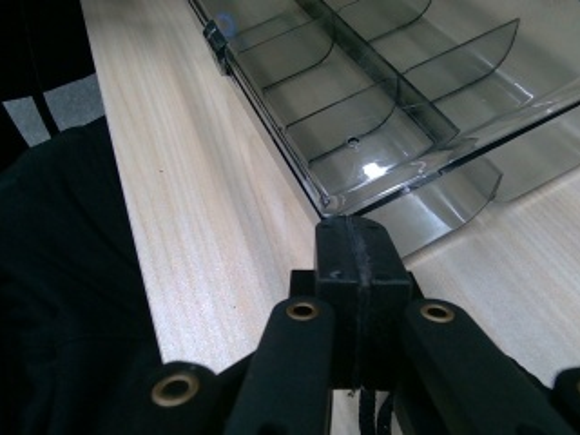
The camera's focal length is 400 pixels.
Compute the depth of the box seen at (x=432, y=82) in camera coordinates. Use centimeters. 19.1
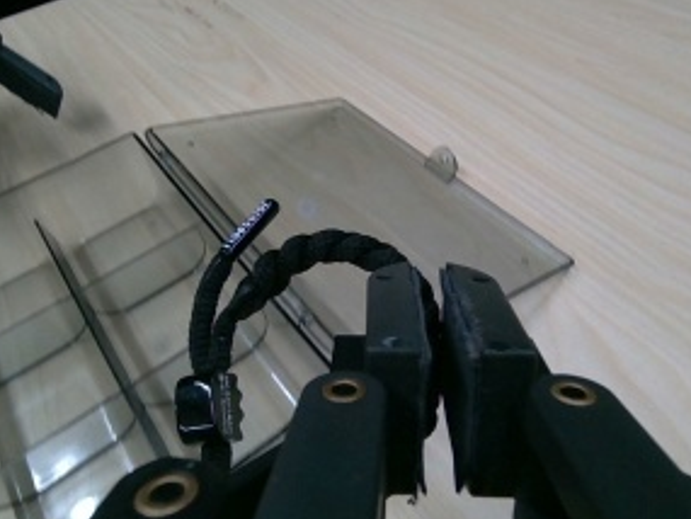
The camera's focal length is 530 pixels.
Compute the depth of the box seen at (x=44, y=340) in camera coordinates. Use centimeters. 23.7
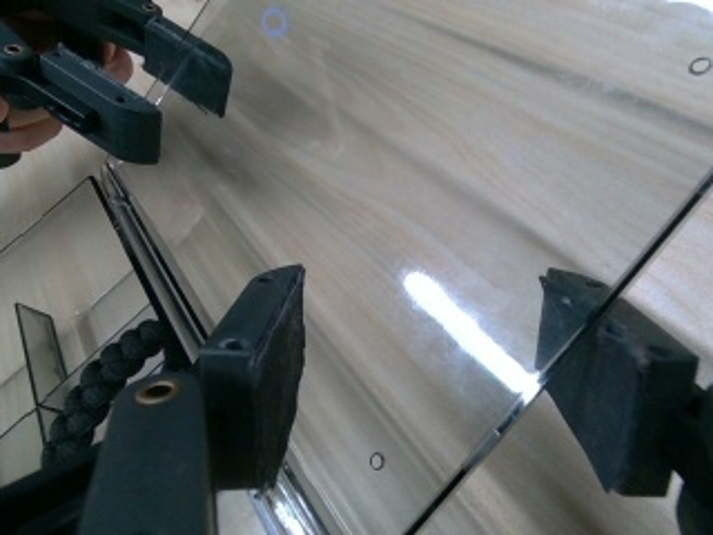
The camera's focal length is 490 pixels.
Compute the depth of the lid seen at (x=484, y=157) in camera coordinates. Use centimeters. 17.7
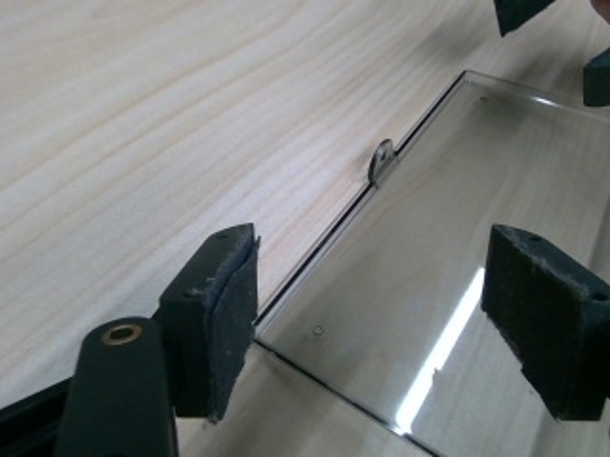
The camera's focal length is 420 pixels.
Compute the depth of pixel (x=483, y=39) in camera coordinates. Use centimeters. 24.6
